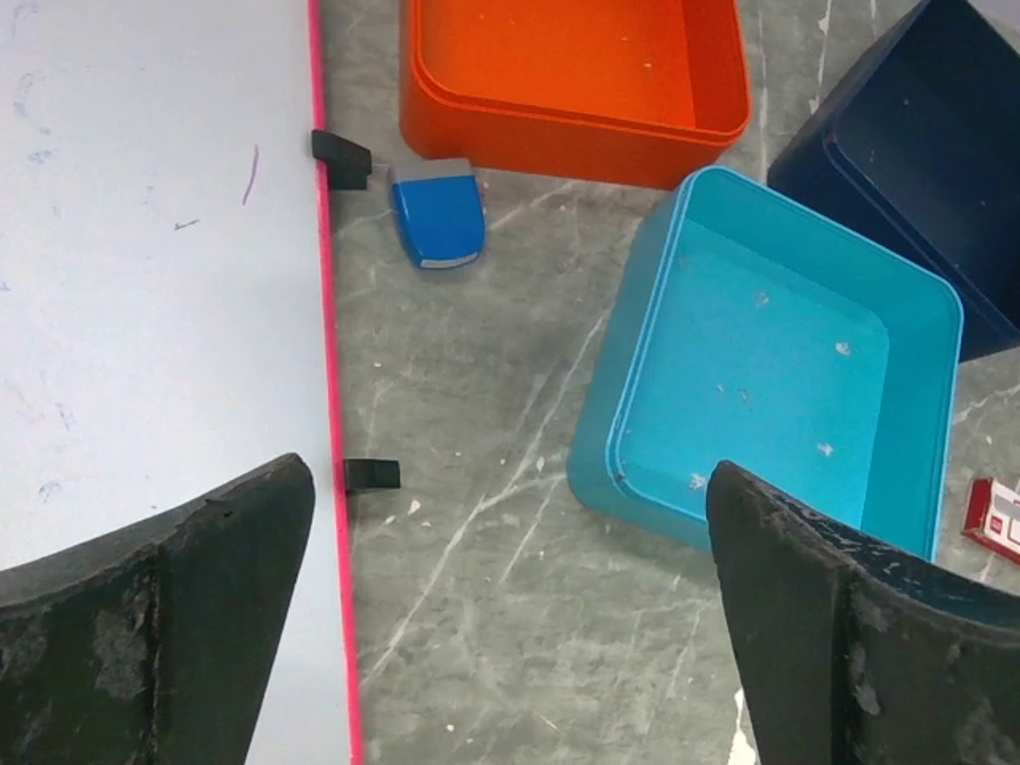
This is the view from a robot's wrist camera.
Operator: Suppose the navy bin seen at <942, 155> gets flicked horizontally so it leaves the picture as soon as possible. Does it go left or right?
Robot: right
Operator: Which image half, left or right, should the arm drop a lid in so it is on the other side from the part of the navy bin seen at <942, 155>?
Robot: left
